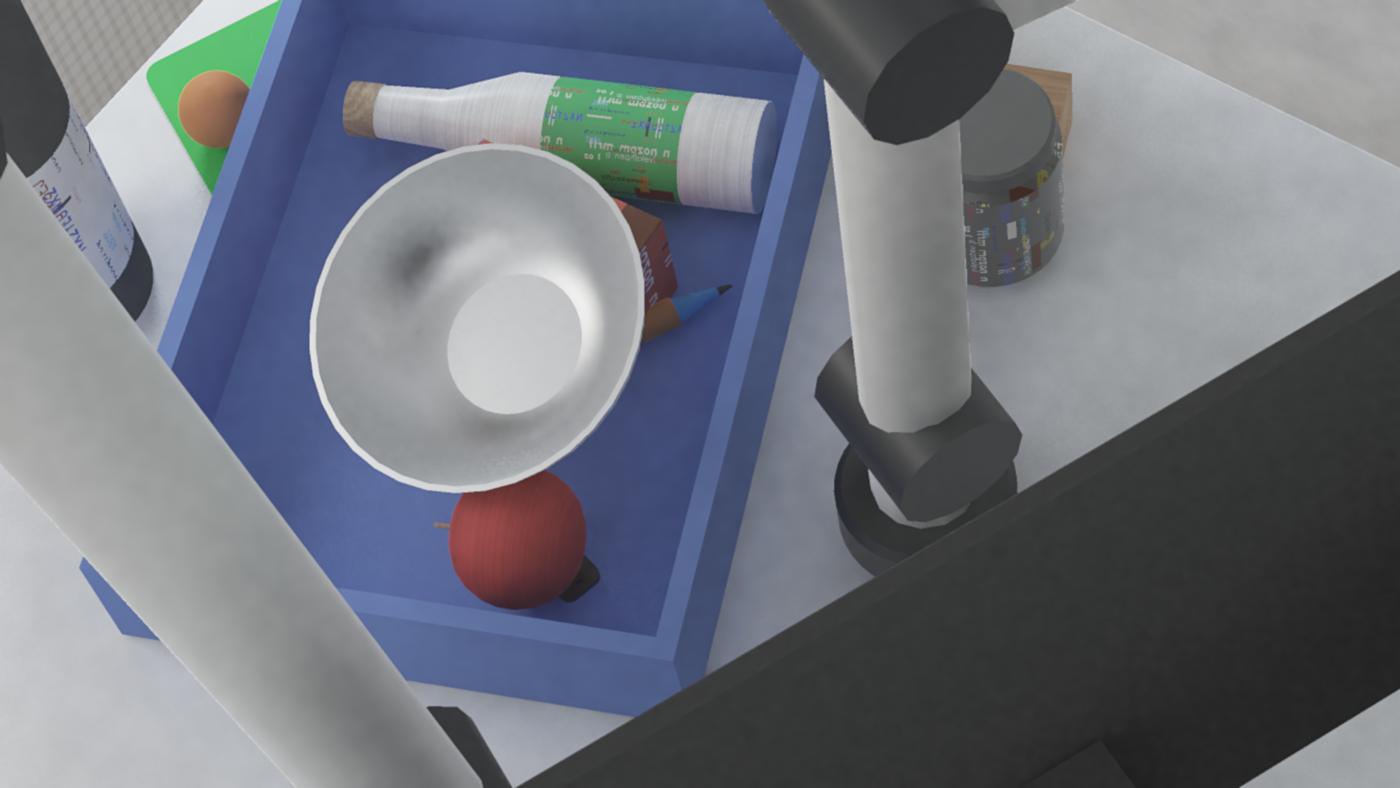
(1) What depth does the camera see the bowl at column 477, row 318 at?
(A) 78cm
(B) 153cm
Solution: (B)
(2) What's the z-distance of the jar at column 1011, row 182 from the camera?
(A) 150cm
(B) 320cm
(C) 71cm
(D) 682cm
Solution: (A)
(3) Quick one: depth of the bottle at column 593, row 132?
(A) 159cm
(B) 96cm
Solution: (A)
(4) How far back from the lens is the ball at column 212, row 107?
(A) 165cm
(B) 79cm
(C) 38cm
Solution: (A)
(5) Can you tell me which is farther away, the point at column 908, row 145 or the point at column 393, row 556?
(A) the point at column 393, row 556
(B) the point at column 908, row 145
Solution: (A)
